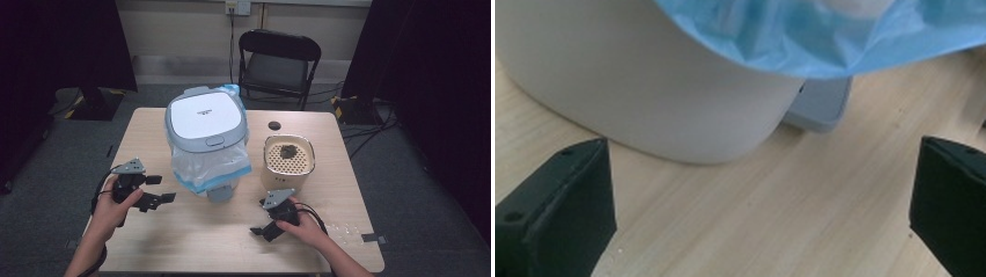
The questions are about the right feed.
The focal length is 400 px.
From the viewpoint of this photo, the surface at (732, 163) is 231 mm away.
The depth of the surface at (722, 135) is 201 mm.
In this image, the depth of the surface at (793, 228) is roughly 217 mm.
